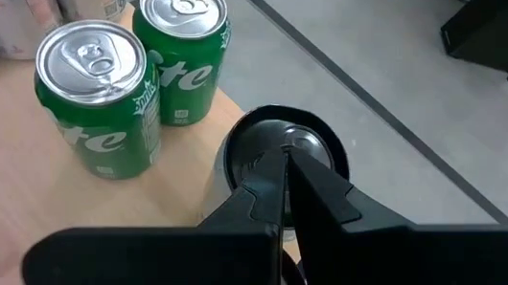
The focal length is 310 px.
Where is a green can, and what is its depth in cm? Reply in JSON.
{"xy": [97, 84], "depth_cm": 15.7}
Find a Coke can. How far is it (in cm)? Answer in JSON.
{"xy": [8, 6], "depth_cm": 22.4}
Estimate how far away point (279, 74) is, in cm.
161.2
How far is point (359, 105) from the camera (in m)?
1.641
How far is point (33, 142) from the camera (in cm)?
25.0
